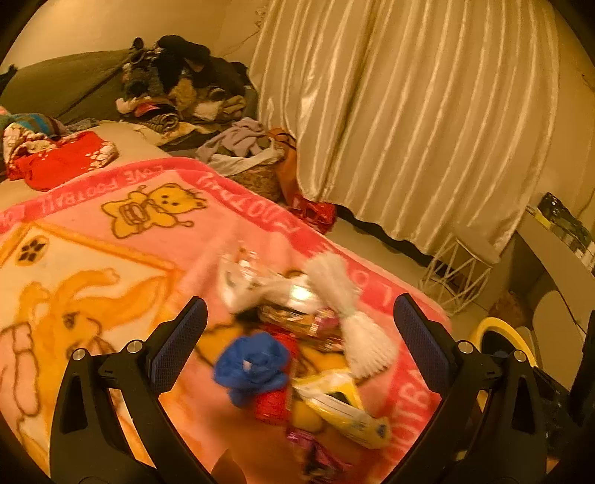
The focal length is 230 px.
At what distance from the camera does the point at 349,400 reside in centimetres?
17.7

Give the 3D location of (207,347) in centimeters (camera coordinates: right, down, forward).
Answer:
(-9.3, 11.4, 20.4)

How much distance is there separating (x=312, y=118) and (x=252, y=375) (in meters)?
1.419

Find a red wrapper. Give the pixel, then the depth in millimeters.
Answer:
[273, 404], 156 millimeters

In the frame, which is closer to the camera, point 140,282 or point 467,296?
point 140,282

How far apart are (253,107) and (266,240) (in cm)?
158.9

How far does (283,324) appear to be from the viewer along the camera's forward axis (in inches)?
8.72

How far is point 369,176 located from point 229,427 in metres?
1.430

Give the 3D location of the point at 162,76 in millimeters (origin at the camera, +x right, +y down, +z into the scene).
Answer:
(-851, -1014, 988)

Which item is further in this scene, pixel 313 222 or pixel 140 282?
pixel 313 222

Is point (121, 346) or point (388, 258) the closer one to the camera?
point (121, 346)

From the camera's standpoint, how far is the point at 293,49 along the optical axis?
1.237 meters

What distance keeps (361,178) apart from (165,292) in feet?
4.453

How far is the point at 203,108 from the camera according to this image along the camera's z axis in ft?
4.207

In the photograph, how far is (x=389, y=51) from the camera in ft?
3.138

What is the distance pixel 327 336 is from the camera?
23.1cm

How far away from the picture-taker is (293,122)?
4.749ft

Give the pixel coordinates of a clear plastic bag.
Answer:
[242, 283]

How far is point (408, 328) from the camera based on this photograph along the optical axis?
88 millimetres

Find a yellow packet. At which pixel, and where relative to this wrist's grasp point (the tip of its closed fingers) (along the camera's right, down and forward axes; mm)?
(342, 406), offset (43, 126, 40)
